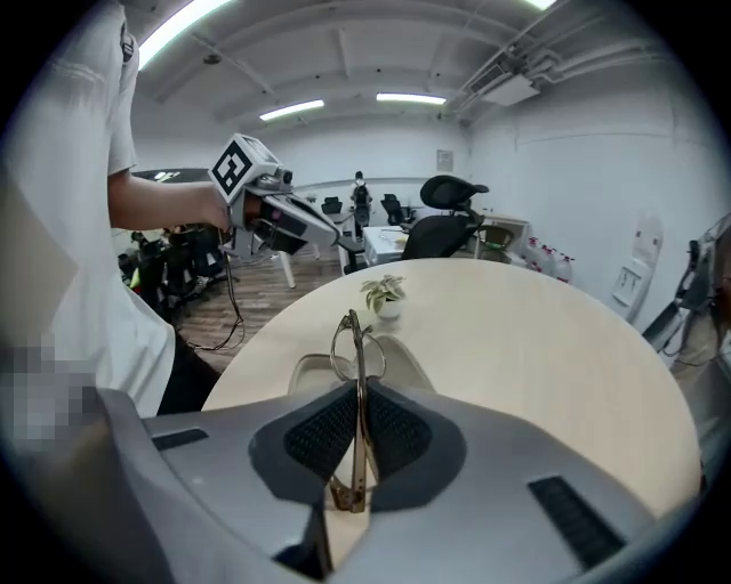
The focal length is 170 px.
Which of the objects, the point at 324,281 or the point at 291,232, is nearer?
the point at 291,232

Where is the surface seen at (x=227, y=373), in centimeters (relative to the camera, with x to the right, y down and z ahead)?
(-22.7, 12.7, 22.9)

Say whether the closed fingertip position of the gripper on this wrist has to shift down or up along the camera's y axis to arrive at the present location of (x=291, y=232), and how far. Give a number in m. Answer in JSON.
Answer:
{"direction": "up", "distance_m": 0.137}

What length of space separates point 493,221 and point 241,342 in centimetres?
364.9

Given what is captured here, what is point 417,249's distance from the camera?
0.659m

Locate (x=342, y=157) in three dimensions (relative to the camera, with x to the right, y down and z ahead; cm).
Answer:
(-53.0, -335.0, 346.0)

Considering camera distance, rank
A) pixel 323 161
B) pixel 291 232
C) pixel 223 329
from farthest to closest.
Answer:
pixel 323 161
pixel 223 329
pixel 291 232

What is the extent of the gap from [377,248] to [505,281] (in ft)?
2.288

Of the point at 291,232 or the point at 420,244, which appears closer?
the point at 291,232

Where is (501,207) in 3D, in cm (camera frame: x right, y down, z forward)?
(268.9, -176.8, 261.3)

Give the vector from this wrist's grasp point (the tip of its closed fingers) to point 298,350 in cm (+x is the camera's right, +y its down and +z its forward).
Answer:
(-10.5, 3.9, 17.2)

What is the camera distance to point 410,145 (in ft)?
10.574

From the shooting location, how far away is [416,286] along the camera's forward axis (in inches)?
17.22

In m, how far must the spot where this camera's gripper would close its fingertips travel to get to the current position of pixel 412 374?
0.158

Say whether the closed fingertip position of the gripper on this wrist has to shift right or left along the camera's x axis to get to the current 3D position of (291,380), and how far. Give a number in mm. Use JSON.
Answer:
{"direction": "left", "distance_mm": 97}

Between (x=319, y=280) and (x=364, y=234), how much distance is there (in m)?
1.322

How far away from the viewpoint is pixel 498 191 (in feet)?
8.521

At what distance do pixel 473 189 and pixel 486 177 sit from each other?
3936 mm

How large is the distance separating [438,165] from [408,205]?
1.265 metres

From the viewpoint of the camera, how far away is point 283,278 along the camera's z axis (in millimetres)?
2415

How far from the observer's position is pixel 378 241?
105.0 centimetres

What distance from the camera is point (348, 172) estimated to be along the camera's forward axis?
3648 mm

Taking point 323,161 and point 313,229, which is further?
point 323,161

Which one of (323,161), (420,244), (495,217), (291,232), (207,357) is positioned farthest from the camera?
(323,161)

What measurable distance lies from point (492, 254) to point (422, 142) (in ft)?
10.521

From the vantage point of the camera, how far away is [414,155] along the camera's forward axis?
10.999ft

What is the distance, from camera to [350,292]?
0.434 meters
